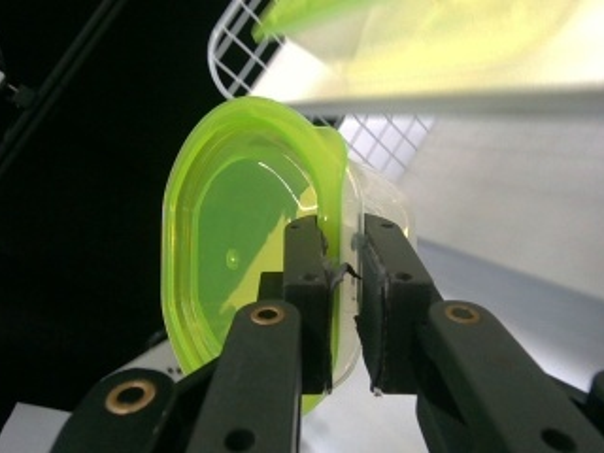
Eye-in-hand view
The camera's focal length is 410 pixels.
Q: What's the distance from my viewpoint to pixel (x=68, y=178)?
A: 1.052m, roughly.
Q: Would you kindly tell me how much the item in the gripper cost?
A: Sorry, the photo can't show its price.
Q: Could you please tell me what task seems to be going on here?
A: The gripper seems to be picking up or placing a plastic container near a white rack.
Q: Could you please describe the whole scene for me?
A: A dark two-fingered gripper is holding the rim of a translucent container with a bright green part. Around it are a white wire rack, a pale surface and another yellow-green item near the top. The left side of the view is mostly black.
